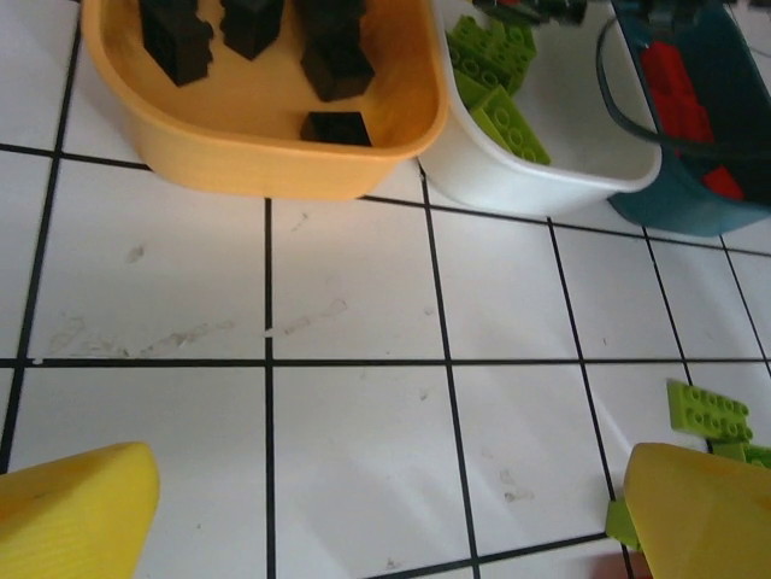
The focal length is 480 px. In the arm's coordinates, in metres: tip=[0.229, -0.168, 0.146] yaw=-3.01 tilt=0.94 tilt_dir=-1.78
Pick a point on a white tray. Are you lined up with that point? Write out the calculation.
White tray: pixel (542, 181)
Going straight down, the gripper lands at: (258, 481)
Offset right in the image ≈ 0.130 m
Offset up in the image ≈ 0.157 m
Image right, in the arm's axes = (cos(yaw), sin(yaw)) = (cos(-3.01), sin(-3.01)) = (-0.991, -0.131)
Image up, in the arm's axes = (-sin(yaw), cos(yaw)) = (0.131, -0.991)
Move = offset right × image right + offset up × image up = 0.130 × (-0.991, -0.131) + 0.157 × (0.131, -0.991) = (-0.108, -0.173) m
New position = tip + move = (0.229, -0.168) + (-0.108, -0.173) = (0.121, -0.341) m
Distance to move = √((-0.108)² + (-0.173)²) = 0.204 m
Lined up (within 0.02 m)? 0.204 ≥ 0.02, so no
